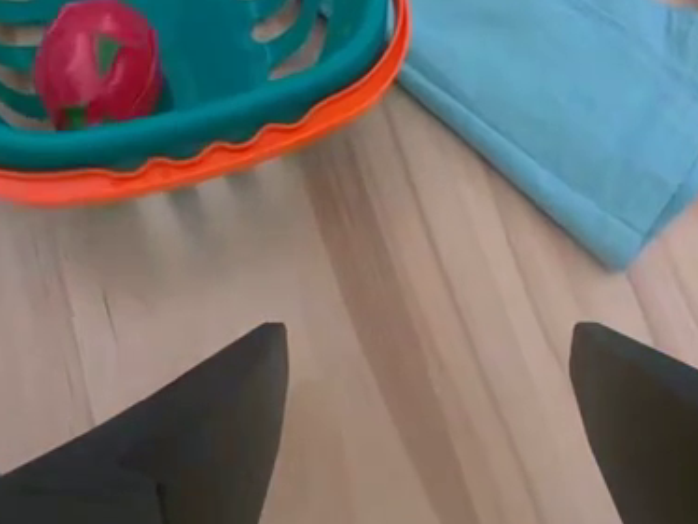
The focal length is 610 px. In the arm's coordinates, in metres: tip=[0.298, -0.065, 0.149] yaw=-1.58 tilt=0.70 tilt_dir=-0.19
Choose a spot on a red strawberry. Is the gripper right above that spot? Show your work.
Red strawberry: pixel (97, 73)
Spot straight below the gripper: (349, 403)
Gap right in the picture ≈ -0.105 m
Gap up in the picture ≈ 0.119 m
Picture right, in the arm's axes = (cos(yaw), sin(yaw)) = (cos(-1.58), sin(-1.58)) = (-0.009, -1.000)
Picture up, in the arm's axes = (-sin(yaw), cos(yaw)) = (1.000, -0.009)
Move = gap right × picture right + gap up × picture up = -0.105 × (-0.009, -1.000) + 0.119 × (1.000, -0.009) = (0.120, 0.104) m
New position = tip + move = (0.298, -0.065) + (0.120, 0.104) = (0.418, 0.039) m
Distance to move = √(0.120² + 0.104²) = 0.159 m
Lined up (within 0.02 m)? 0.159 ≥ 0.02, so no
